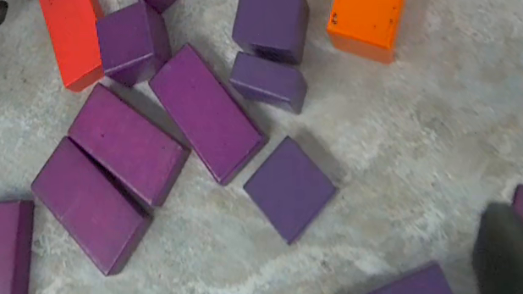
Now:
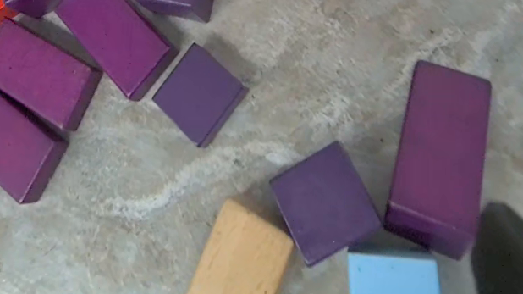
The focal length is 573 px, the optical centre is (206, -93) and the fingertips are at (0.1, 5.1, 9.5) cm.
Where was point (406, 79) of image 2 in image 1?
[506, 202]
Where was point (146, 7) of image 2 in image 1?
[240, 92]
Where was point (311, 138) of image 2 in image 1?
[403, 250]
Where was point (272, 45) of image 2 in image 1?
[364, 146]
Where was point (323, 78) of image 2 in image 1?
[417, 189]
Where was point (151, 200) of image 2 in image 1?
[234, 290]
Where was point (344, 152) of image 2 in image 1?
[441, 272]
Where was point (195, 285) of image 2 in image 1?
out of view
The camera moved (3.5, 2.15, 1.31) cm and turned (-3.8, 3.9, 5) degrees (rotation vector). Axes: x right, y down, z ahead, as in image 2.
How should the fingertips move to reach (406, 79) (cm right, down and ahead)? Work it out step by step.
Match in image 1: (506, 202)
Lens distortion: small
Corrected for the turn = (506, 202) rotated by (3.8, -3.9, -5) degrees = (471, 123)
Parallax in x = 471 - 406 = 65 px
Pixels from centre = 471 - 206 = 265 px
Depth = (focal length × move right - pixels from centre × move ahead) / parallax = (573 × 3.5 - 265 × 1.31) / 65 = (2005.5 - 347.15) / 65 = 1658.35 / 65 = 25.5 cm
Right of the camera ≈ 9.0 cm
Down from the camera ≈ 7.1 cm
Offset = (right, down, depth) - fingertips = (9.0, 7.1, 25.5) - (0.1, 5.1, 9.5) = (8.9, 2.0, 16.0) cm
Would closing now pinch that exact spot? no
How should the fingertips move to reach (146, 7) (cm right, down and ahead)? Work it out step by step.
Match in image 1: (240, 92)
Lens distortion: small
Corrected for the turn = (240, 92) rotated by (3.8, -3.9, -5) degrees = (215, 49)
Parallax in x = 215 - 146 = 69 px
Pixels from centre = 215 - 206 = 9 px
Depth = (focal length × move right - pixels from centre × move ahead) / parallax = (573 × 3.5 - 9 × 1.31) / 69 = (2005.5 - 11.79) / 69 = 1993.71 / 69 = 28.9 cm
Right of the camera ≈ -3.0 cm
Down from the camera ≈ 4.7 cm
Offset = (right, down, depth) - fingertips = (-3.0, 4.7, 28.9) - (0.1, 5.1, 9.5) = (-3.1, -0.4, 19.4) cm
Would closing now pinch that exact spot? no
